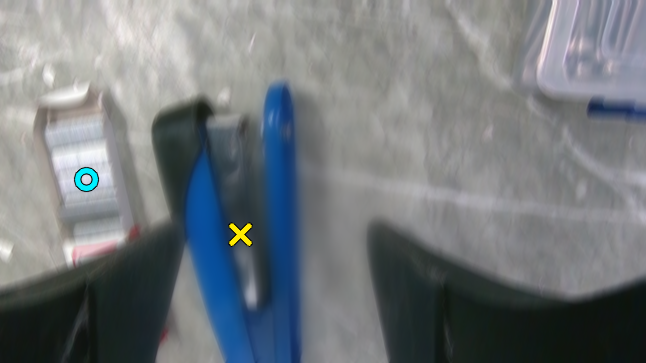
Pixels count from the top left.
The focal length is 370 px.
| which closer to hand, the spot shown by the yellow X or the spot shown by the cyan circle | spot shown by the yellow X |
